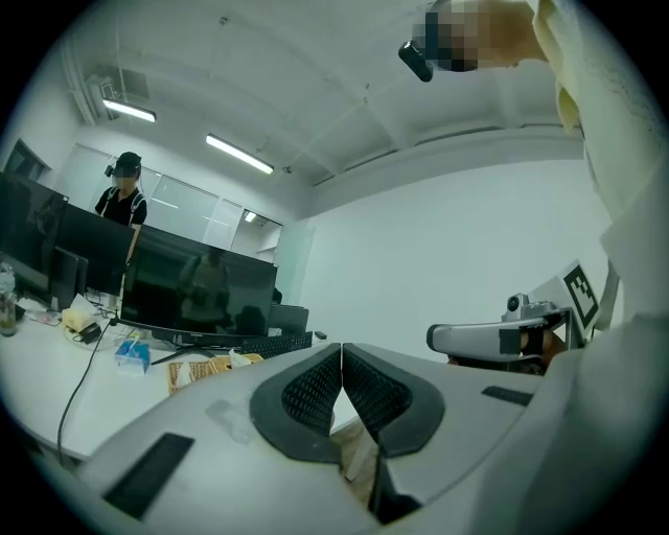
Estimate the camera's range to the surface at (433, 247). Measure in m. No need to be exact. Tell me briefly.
The scene depth at the surface at (433, 247) is 1.3 m.
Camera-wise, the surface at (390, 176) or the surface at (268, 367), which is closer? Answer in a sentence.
Of the surface at (390, 176) and the surface at (268, 367), the shallower in depth is the surface at (268, 367).
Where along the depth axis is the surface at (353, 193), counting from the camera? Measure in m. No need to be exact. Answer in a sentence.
Relative to the camera, the surface at (353, 193) sits at a depth of 2.5 m.
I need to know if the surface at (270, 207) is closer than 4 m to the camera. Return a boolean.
True
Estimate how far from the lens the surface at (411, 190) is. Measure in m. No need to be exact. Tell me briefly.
The surface at (411, 190) sits 1.7 m from the camera.
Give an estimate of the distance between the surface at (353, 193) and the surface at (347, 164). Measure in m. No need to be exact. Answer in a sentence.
As the crow flies, the surface at (353, 193) to the surface at (347, 164) is 0.9 m.
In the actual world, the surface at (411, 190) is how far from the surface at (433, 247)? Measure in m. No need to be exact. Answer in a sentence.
The distance from the surface at (411, 190) to the surface at (433, 247) is 0.8 m.
